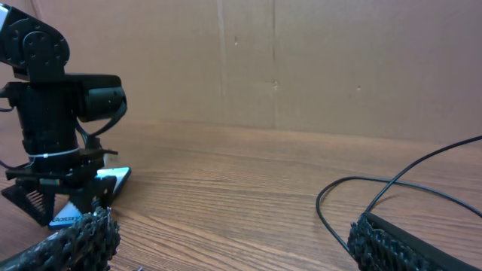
hmm, the phone... left of my hand or right?
left
The phone — how far ahead of the fingertips along the approach axis? (in cm) Number only.
21.9
